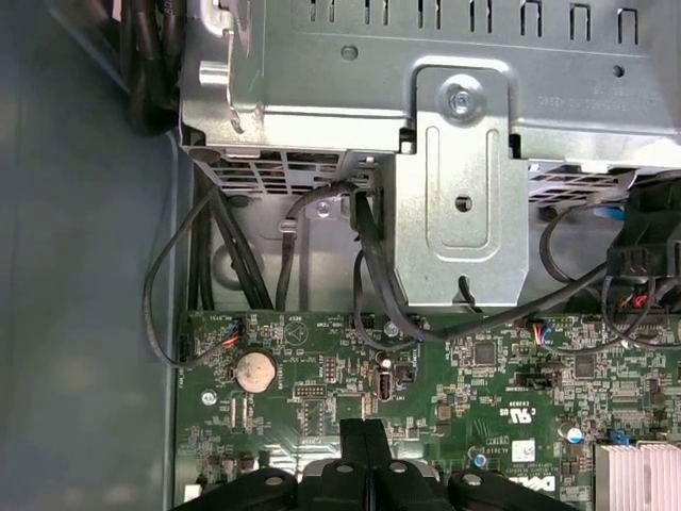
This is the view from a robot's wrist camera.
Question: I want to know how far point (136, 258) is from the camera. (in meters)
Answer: It's 0.168 m away.

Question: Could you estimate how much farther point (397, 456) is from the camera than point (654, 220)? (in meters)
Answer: 0.050 m behind.

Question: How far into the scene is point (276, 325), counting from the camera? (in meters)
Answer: Around 0.221 m.

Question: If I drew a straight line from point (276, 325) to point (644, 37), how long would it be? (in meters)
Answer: Somewhere around 0.198 m.

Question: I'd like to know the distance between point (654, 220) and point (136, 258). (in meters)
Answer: Approximately 0.211 m.

